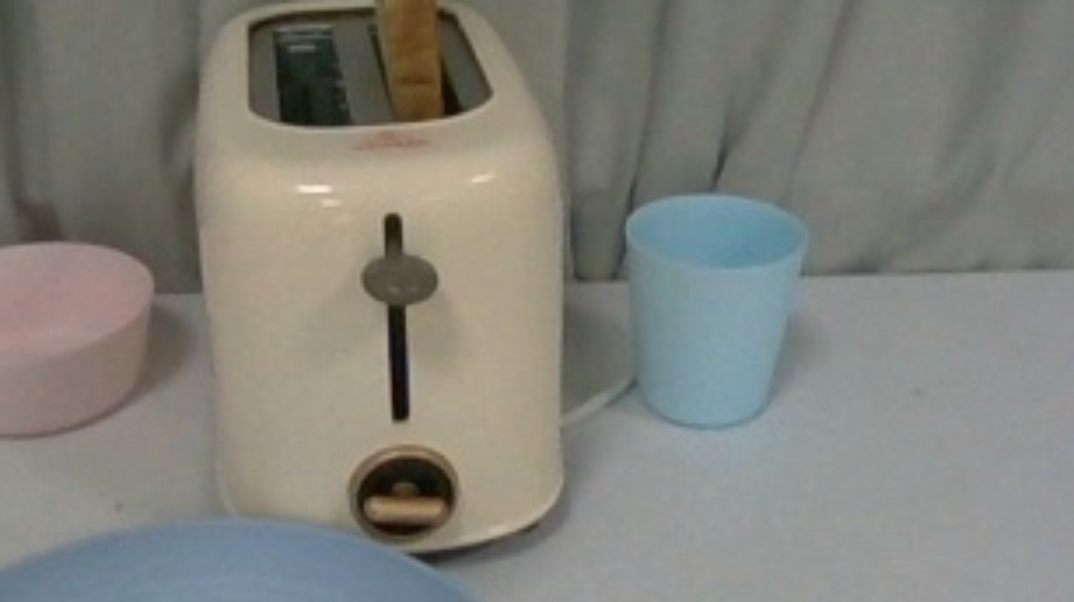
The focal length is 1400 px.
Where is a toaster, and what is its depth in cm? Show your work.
Position in the image: (383, 253)
Endpoints: (204, 276), (561, 276)
Size in the image = 561 − 204 = 357 px
True size ≈ 12.6 cm
Distance = focal length × true size / size in the image = 1400 × 12.6 / 357 = 49.4 cm
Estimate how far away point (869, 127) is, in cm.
67.5
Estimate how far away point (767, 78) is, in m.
0.653
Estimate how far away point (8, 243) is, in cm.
69.9
